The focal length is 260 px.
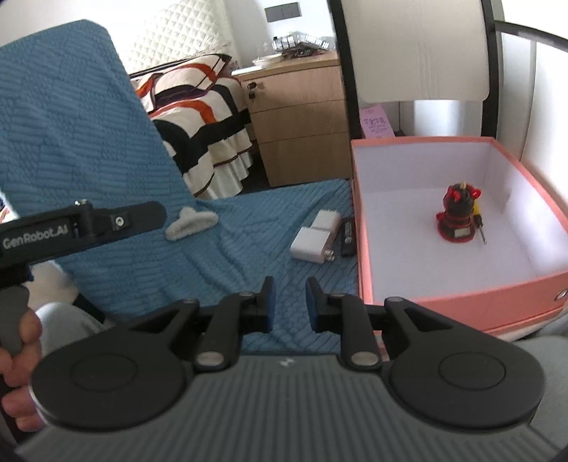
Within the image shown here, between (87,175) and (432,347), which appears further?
(87,175)

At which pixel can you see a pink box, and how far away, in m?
(462, 306), 0.195 m

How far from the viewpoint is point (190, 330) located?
0.076m

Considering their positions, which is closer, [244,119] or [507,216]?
[507,216]

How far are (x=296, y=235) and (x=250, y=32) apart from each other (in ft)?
4.096

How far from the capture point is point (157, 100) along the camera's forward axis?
90.6cm

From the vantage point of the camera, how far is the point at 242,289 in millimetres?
403

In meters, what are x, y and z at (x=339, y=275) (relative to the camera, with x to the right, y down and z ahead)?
(0.074, 0.077, 0.383)

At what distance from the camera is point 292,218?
50.5cm

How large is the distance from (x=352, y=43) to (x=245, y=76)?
67.4 cm

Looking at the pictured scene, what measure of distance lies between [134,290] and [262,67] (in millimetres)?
922

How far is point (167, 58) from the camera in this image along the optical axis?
1094 mm

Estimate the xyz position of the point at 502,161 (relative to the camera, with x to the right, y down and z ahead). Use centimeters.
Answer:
(39.8, -11.5, 36.2)

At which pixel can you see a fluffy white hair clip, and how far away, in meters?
(190, 222), 0.523 meters

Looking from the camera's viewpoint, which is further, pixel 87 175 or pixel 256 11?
pixel 256 11

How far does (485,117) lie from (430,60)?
0.188 metres

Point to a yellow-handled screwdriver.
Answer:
[478, 217]

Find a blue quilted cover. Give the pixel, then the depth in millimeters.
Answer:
(249, 227), 515 millimeters

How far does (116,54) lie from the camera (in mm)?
368

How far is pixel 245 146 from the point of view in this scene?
1034 millimetres

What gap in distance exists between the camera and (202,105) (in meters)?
0.818
